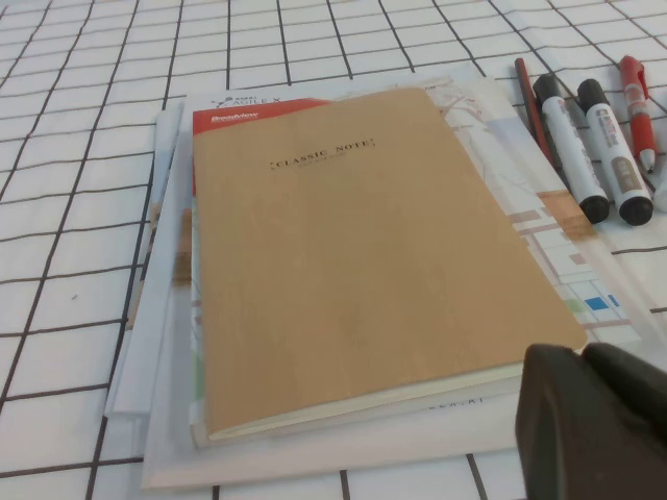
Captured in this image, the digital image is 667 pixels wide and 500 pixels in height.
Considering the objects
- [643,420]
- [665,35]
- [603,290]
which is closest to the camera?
[643,420]

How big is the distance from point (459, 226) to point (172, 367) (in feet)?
0.46

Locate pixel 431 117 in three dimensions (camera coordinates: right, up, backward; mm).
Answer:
(59, 80, -355)

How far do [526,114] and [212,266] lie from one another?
9.83 inches

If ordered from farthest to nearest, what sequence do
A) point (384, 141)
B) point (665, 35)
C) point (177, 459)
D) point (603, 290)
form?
point (665, 35) > point (384, 141) > point (603, 290) > point (177, 459)

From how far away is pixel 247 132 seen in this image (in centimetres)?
36.8

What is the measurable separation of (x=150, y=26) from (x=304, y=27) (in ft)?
0.51

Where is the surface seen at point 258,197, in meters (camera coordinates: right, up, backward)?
(-0.034, 0.031, -0.318)

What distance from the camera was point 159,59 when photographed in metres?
0.55

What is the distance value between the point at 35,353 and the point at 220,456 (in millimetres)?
118

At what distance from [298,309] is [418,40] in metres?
0.35

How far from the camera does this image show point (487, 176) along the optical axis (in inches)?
13.14

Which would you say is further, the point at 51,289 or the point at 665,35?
the point at 665,35

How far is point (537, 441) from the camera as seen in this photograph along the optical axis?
0.335ft

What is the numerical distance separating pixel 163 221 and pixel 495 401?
0.662 ft

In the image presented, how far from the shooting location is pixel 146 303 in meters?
0.30

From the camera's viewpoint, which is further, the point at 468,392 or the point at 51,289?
the point at 51,289

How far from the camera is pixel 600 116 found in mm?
387

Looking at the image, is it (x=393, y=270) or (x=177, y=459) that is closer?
(x=177, y=459)

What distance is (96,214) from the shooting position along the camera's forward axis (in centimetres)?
38.0

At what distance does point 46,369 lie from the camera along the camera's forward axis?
0.29 metres

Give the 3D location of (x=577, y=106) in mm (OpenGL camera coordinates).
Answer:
(168, 102, -426)

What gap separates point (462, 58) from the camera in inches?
19.55
